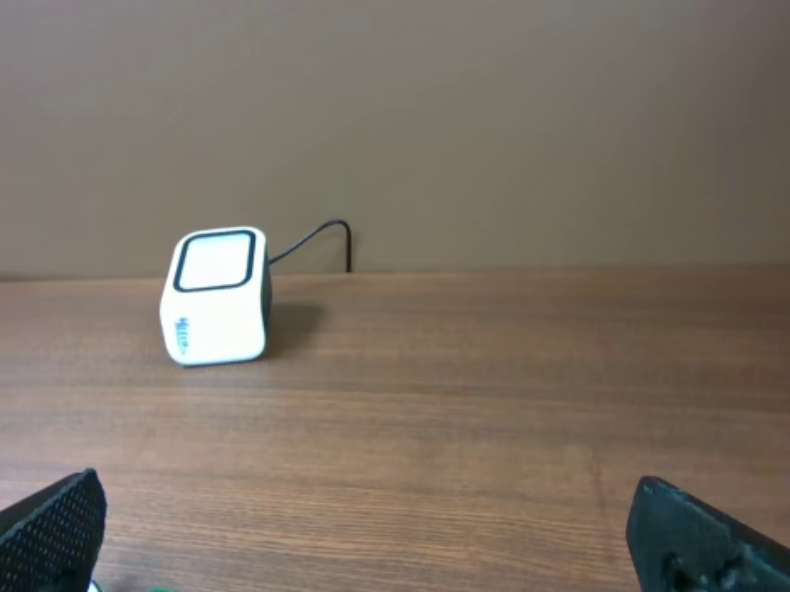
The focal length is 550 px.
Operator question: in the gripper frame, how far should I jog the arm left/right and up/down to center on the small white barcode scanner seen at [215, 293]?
5.2 inches to the left, 4.7 inches down
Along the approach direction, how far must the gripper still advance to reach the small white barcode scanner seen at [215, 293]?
14.1 inches
